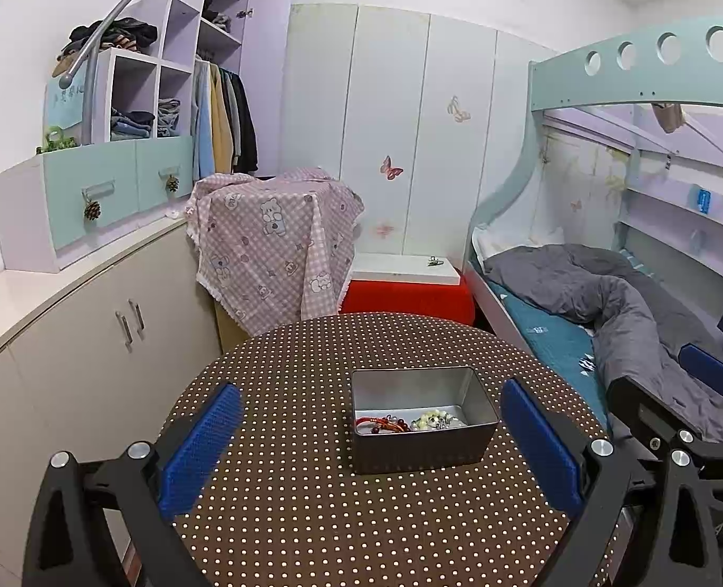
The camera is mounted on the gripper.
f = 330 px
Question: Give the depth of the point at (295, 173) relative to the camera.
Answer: 1565mm

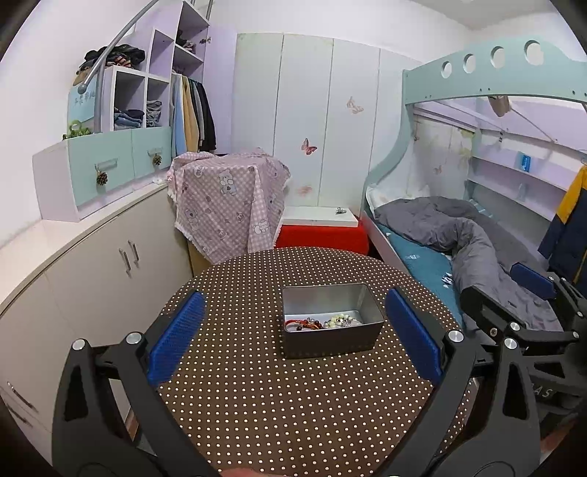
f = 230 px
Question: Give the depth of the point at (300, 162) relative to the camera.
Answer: 1754mm

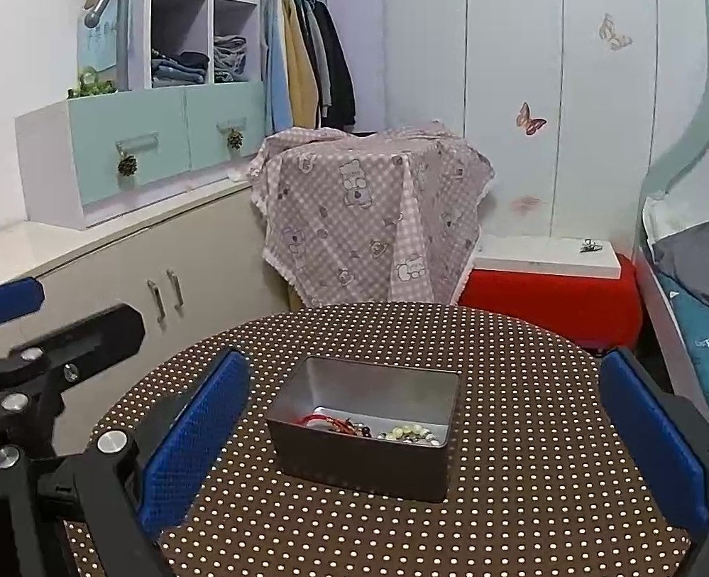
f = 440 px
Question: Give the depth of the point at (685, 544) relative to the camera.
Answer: 218mm

